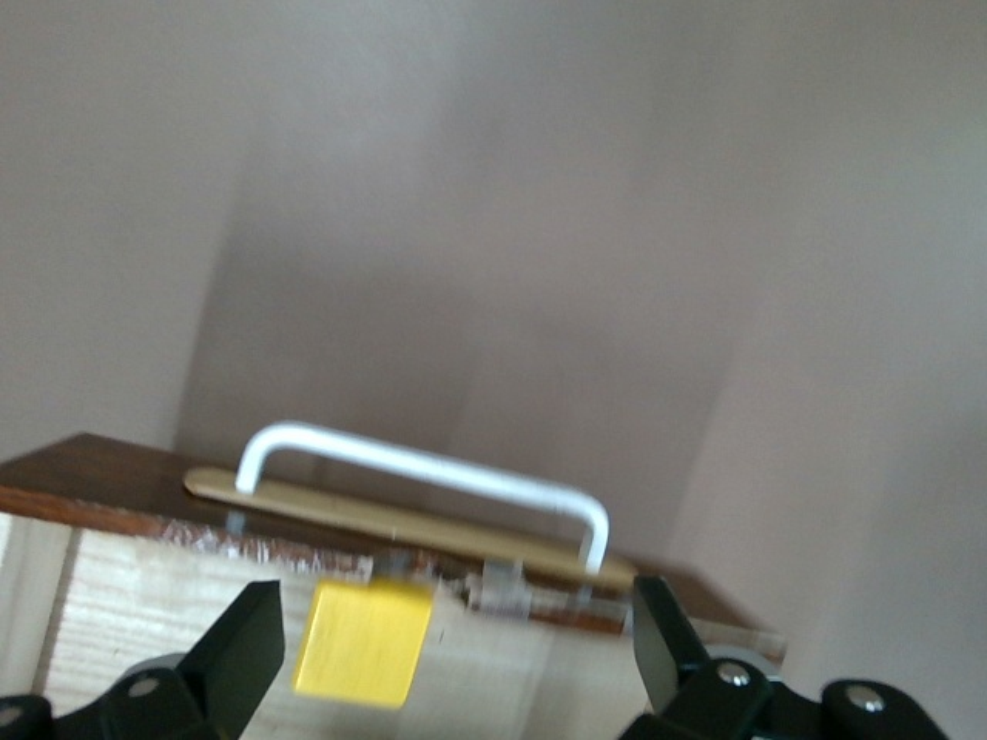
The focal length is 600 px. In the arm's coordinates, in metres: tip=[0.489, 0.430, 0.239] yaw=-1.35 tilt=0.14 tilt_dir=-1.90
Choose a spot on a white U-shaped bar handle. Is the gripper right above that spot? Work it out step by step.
White U-shaped bar handle: pixel (485, 481)
Going straight down, the gripper lands at: (443, 470)
Gap right in the image ~ 0.018 m
Gap up in the image ~ -0.007 m
Image right, in the arm's axes = (cos(yaw), sin(yaw)) = (cos(-1.35), sin(-1.35)) = (0.219, -0.976)
Image up, in the arm's axes = (-sin(yaw), cos(yaw)) = (0.976, 0.219)
Move = gap right * image right + gap up * image up = 0.018 * (0.219, -0.976) + (-0.007) * (0.976, 0.219) = (-0.003, -0.019) m
Target = tip + move = (0.489, 0.430) + (-0.003, -0.019) = (0.486, 0.411) m
Distance to move = sqrt((-0.003)**2 + (-0.019)**2) = 0.019 m
Lined up (within 0.02 m)? 0.019 < 0.02, so yes
